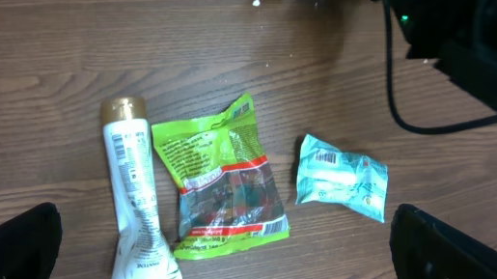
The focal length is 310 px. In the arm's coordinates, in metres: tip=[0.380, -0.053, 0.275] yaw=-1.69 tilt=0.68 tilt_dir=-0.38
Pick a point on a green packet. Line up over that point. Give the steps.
Green packet: at (234, 220)
Where the gripper would land: (171, 184)
Gap right in the picture ≈ 0.067 m
Gap up in the picture ≈ -0.036 m
Picture right, in the arm's axes = (cos(yaw), sin(yaw)) = (cos(-1.69), sin(-1.69)) = (-0.119, -0.993)
Picture up, in the arm's axes = (-sin(yaw), cos(yaw)) = (0.993, -0.119)
Move = gap right × picture right + gap up × picture up = 0.067 × (-0.119, -0.993) + (-0.036) × (0.993, -0.119) = (-0.044, -0.062) m
Target = tip + move = (0.380, -0.053) + (-0.044, -0.062) = (0.336, -0.115) m
Length of the move = √((-0.044)² + (-0.062)²) = 0.076 m
Lined up before the move (within 0.02 m)? 0.076 ≥ 0.02, so no
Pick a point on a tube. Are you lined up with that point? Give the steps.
Tube: at (146, 265)
Where the gripper would land: (171, 184)
Gap right in the picture ≈ -0.024 m
Gap up in the picture ≈ -0.074 m
Picture right, in the arm's axes = (cos(yaw), sin(yaw)) = (cos(-1.69), sin(-1.69)) = (-0.119, -0.993)
Picture up, in the arm's axes = (-sin(yaw), cos(yaw)) = (0.993, -0.119)
Move = gap right × picture right + gap up × picture up = -0.024 × (-0.119, -0.993) + (-0.074) × (0.993, -0.119) = (-0.071, 0.033) m
Target = tip + move = (0.380, -0.053) + (-0.071, 0.033) = (0.309, -0.020) m
Length of the move = √((-0.071)² + 0.033²) = 0.078 m
Lined up (within 0.02 m)? 0.078 ≥ 0.02, so no
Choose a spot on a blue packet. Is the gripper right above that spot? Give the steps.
Blue packet: at (341, 177)
Where the gripper would land: (171, 184)
Gap right in the picture ≈ 0.194 m
Gap up in the picture ≈ 0.010 m
Picture right, in the arm's axes = (cos(yaw), sin(yaw)) = (cos(-1.69), sin(-1.69)) = (-0.119, -0.993)
Picture up, in the arm's axes = (-sin(yaw), cos(yaw)) = (0.993, -0.119)
Move = gap right × picture right + gap up × picture up = 0.194 × (-0.119, -0.993) + 0.010 × (0.993, -0.119) = (-0.013, -0.194) m
Target = tip + move = (0.380, -0.053) + (-0.013, -0.194) = (0.367, -0.247) m
Length of the move = √((-0.013)² + (-0.194)²) = 0.194 m
Lined up (within 0.02 m)? 0.194 ≥ 0.02, so no
